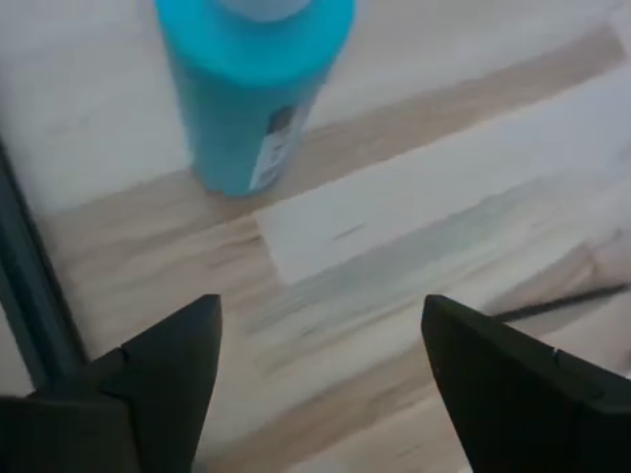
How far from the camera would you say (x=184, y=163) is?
0.735ft

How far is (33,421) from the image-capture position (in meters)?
0.04

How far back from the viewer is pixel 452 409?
9.4 centimetres

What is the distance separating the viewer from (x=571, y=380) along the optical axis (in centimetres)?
6.6

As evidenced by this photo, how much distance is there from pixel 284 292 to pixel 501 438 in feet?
0.52

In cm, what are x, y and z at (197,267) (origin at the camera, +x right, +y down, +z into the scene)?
(-6.2, 1.6, 22.0)

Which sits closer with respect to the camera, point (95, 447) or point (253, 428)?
point (95, 447)

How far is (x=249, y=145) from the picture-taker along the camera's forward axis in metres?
0.14

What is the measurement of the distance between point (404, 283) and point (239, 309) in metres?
0.09

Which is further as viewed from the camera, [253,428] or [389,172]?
[389,172]

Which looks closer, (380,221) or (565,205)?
(380,221)

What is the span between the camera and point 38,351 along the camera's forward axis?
0.19 metres

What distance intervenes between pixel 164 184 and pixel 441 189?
15.5 centimetres

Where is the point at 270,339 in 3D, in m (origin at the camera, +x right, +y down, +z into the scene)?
(-0.024, 0.054, 0.223)

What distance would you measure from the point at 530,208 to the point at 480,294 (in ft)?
0.20

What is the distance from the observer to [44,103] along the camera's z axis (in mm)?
213

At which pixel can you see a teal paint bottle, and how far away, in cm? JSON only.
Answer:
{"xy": [250, 79], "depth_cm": 9.8}

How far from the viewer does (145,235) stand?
0.22 metres
